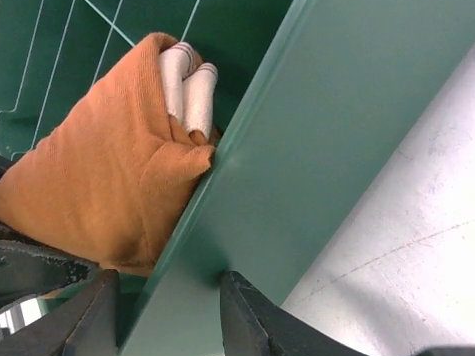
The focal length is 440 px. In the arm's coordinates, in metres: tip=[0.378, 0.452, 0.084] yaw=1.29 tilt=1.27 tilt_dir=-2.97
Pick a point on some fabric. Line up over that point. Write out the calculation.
Fabric: at (94, 192)
Where the gripper would land: (169, 277)
Offset right in the picture ≈ 0.015 m, after correcting for the viewing angle (in raw pixels, the point is left of the landing spot)
Offset up in the picture ≈ 0.022 m
Picture right, in the arm's axes = (cos(yaw), sin(yaw)) = (cos(1.29), sin(1.29)) = (0.277, 0.961)
Picture up, in the arm's axes = (-sin(yaw), cos(yaw)) = (-0.961, 0.277)
Move = offset right × picture right + offset up × picture up = 0.015 × (0.277, 0.961) + 0.022 × (-0.961, 0.277) = (-0.017, 0.021) m
New position = tip + move = (0.378, 0.452) + (-0.017, 0.021) = (0.361, 0.473) m
Length of the move = √((-0.017)² + 0.021²) = 0.027 m
Lined up already (within 0.02 m)? 0.027 ≥ 0.02, so no
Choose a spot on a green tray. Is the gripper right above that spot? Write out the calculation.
Green tray: at (335, 55)
Where the gripper would land: (169, 277)
Offset right in the picture ≈ 0.069 m
Offset up in the picture ≈ 0.050 m
Picture right, in the arm's axes = (cos(yaw), sin(yaw)) = (cos(1.29), sin(1.29)) = (0.277, 0.961)
Picture up, in the arm's axes = (-sin(yaw), cos(yaw)) = (-0.961, 0.277)
Move = offset right × picture right + offset up × picture up = 0.069 × (0.277, 0.961) + 0.050 × (-0.961, 0.277) = (-0.029, 0.080) m
New position = tip + move = (0.378, 0.452) + (-0.029, 0.080) = (0.349, 0.532) m
Length of the move = √((-0.029)² + 0.080²) = 0.085 m
Lined up (within 0.02 m)? 0.085 ≥ 0.02, so no
